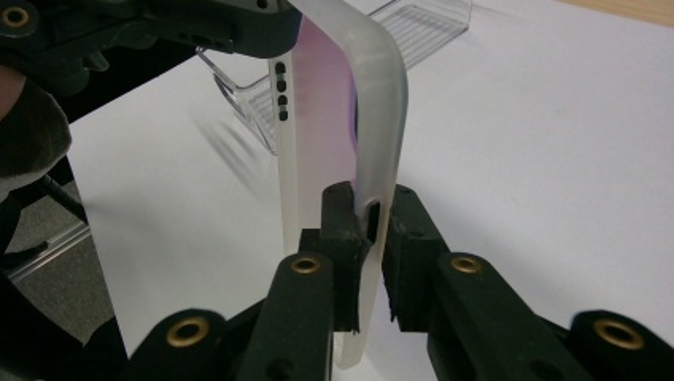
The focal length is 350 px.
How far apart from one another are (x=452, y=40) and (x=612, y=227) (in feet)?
0.768

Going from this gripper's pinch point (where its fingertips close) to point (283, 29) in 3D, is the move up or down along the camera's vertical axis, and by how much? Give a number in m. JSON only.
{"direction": "up", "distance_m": 0.052}

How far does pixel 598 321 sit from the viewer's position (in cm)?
5.8

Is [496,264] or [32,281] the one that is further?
[32,281]

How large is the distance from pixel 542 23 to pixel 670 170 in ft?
0.638

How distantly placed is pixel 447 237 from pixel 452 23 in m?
0.260

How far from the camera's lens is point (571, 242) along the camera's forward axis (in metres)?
0.208

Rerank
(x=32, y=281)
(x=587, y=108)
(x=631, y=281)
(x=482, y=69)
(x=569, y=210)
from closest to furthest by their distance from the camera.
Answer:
(x=631, y=281)
(x=569, y=210)
(x=587, y=108)
(x=482, y=69)
(x=32, y=281)

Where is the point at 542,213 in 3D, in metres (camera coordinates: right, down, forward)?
(0.134, 0.015, 0.223)

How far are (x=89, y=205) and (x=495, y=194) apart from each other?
0.345 metres

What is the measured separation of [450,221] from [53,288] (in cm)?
121.8

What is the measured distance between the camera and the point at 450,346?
67 mm

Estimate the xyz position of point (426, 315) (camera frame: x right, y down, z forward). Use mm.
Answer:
(21, 28, 78)

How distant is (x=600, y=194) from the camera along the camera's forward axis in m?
0.223

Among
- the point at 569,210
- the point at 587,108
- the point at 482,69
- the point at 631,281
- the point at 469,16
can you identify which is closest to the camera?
the point at 631,281

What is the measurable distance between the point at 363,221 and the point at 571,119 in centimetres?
25.6

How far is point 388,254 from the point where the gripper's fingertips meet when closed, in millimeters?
28

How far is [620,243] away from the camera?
0.663 feet

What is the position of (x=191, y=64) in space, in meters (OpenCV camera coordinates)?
(-0.182, -0.158, 0.433)

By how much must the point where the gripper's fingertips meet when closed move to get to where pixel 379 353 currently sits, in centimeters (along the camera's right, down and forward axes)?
(1.5, 8.6, 8.2)

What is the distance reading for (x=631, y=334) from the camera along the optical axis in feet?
0.184

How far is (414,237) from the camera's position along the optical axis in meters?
0.076

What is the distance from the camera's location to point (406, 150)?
0.279 metres

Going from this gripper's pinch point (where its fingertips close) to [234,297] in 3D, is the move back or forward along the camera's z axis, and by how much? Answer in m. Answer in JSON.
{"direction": "forward", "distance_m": 0.120}

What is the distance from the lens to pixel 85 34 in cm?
9.1

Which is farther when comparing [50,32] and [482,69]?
[482,69]

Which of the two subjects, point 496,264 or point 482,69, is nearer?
point 496,264
